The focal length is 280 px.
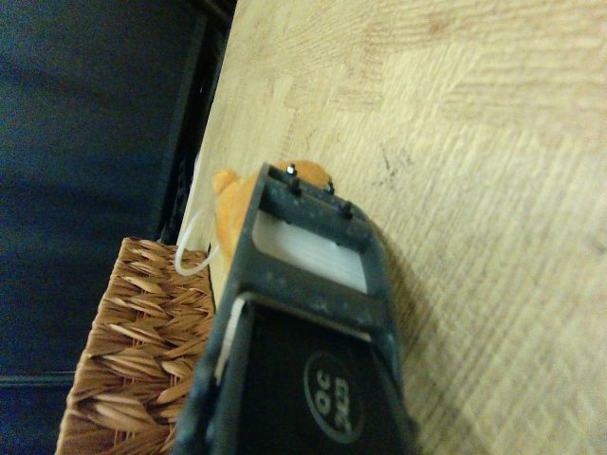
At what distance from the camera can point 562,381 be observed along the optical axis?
4.1cm

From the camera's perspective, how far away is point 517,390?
0.05m

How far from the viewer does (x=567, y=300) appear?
0.04 meters

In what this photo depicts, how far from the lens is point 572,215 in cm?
4.5

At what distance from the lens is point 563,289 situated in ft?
0.14

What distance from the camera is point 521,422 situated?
44 millimetres

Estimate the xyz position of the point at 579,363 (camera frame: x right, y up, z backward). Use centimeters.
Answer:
(4.7, -2.5, -4.0)

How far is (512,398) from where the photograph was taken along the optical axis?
46 mm

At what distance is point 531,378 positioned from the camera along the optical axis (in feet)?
0.15

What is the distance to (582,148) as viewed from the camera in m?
0.05

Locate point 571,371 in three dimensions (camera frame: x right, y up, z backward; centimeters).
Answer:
(4.6, -2.6, -4.0)
